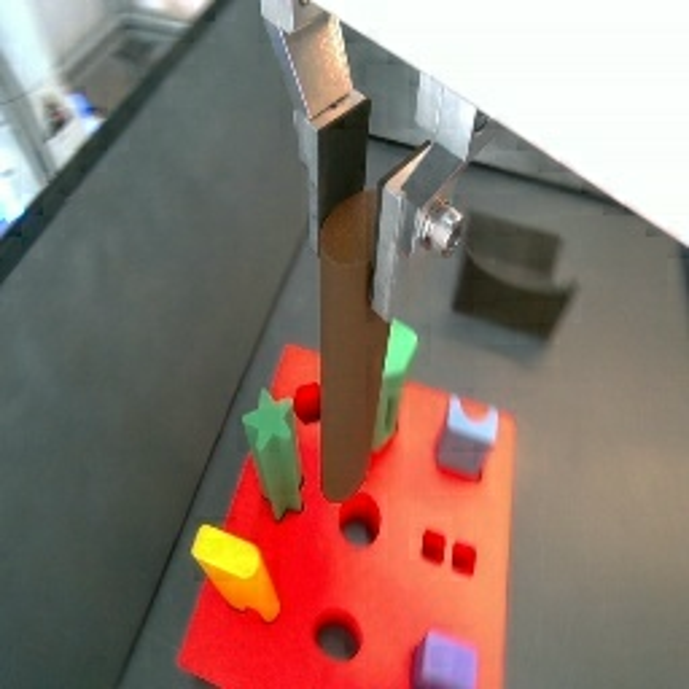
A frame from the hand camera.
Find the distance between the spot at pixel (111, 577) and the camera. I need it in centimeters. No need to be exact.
35 centimeters from the camera.
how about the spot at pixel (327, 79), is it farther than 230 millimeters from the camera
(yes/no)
No
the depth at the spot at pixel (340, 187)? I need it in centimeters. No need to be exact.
15 centimeters or so.
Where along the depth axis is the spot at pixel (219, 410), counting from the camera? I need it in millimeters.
Estimated at 444 millimeters.
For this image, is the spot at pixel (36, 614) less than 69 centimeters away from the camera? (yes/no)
Yes
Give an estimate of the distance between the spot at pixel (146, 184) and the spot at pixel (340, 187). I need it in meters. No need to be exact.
approx 0.34 meters
